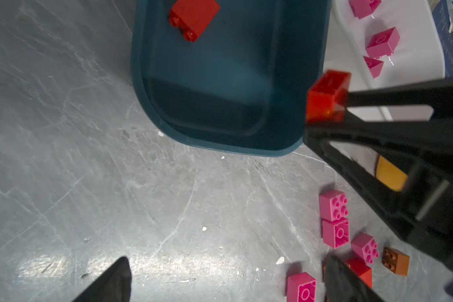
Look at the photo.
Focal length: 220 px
axial distance tip to the held red lego located at <327, 98>: 0.057 m
end effector aim correction toward the held red lego located at <327, 98>: 0.052 m to the right and 0.054 m up
